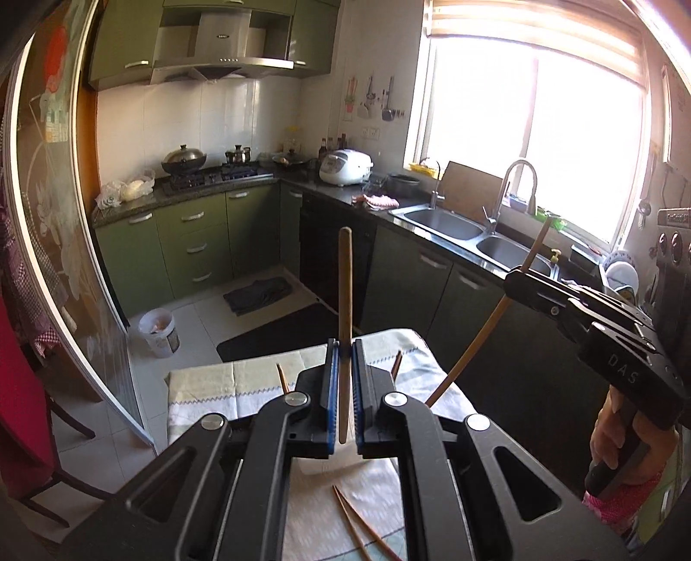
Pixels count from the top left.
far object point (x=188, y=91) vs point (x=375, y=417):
Point (x=188, y=91).
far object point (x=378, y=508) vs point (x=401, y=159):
Point (x=401, y=159).
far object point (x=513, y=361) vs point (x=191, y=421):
Point (x=513, y=361).
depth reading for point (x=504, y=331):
850 mm.
